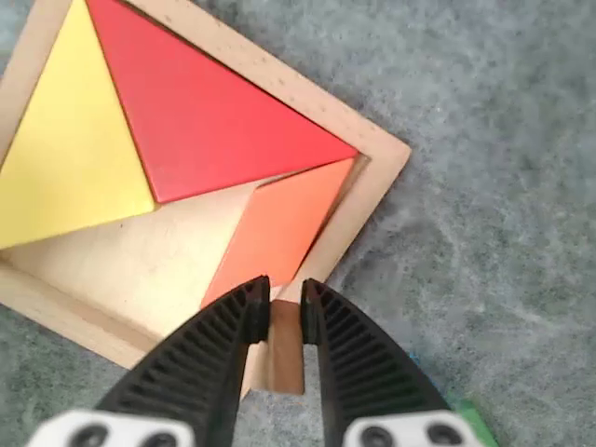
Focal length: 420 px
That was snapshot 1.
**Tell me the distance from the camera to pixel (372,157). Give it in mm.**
Approximately 136 mm.

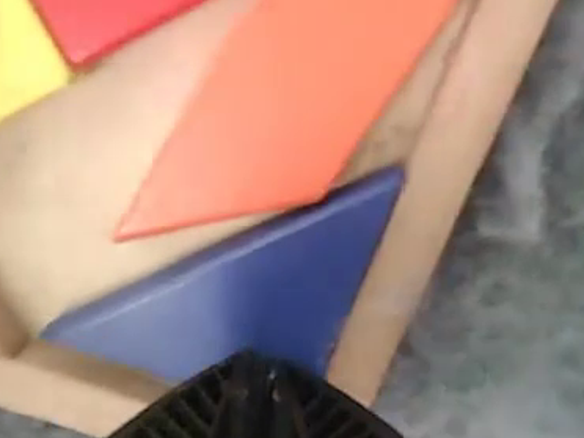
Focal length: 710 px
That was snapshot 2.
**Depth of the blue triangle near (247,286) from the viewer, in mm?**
Approximately 119 mm.

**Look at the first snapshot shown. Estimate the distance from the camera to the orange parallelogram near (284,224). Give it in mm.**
Approximately 141 mm.

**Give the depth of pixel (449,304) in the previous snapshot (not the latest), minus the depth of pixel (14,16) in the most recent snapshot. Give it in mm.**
50 mm.

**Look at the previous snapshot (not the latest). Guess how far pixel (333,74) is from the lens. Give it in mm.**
Approximately 140 mm.

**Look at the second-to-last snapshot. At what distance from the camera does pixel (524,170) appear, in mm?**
Approximately 146 mm.

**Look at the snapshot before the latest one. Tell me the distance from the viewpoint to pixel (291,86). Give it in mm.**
Approximately 131 mm.

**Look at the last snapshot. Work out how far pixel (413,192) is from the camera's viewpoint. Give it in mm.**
Approximately 111 mm.

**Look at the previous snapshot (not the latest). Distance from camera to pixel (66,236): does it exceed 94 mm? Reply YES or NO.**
YES.

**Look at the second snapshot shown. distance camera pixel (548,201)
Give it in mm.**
Approximately 116 mm.

